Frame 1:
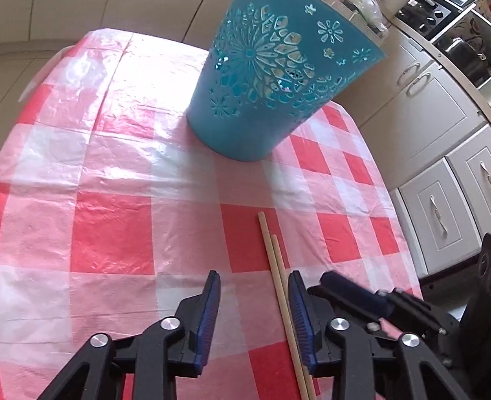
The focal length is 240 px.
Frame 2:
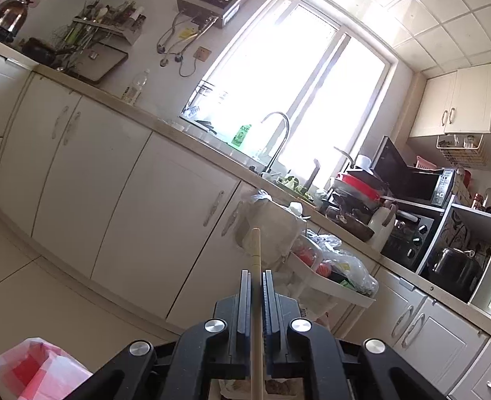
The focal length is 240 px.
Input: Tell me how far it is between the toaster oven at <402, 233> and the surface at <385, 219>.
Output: Roughly 16.6 centimeters
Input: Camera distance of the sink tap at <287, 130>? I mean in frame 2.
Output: Roughly 134.3 centimeters
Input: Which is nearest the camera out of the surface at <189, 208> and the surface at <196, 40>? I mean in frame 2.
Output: The surface at <189, 208>
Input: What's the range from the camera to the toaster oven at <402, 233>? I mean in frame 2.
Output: Roughly 110.3 centimeters
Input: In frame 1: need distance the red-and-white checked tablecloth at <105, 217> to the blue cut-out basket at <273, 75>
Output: Roughly 14.5 centimeters
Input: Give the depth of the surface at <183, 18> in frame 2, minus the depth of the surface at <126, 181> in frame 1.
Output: 102.2 centimeters
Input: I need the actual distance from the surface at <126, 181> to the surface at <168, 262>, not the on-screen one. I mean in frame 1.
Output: Roughly 6.6 centimeters
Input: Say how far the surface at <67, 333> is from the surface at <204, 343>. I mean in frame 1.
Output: Roughly 8.8 centimeters
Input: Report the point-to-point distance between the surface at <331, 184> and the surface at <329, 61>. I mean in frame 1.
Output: Roughly 18.2 centimeters
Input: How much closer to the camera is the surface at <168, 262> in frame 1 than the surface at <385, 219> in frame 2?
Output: 92.5 centimeters
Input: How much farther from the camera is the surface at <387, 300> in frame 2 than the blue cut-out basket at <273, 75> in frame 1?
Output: 67.1 centimeters
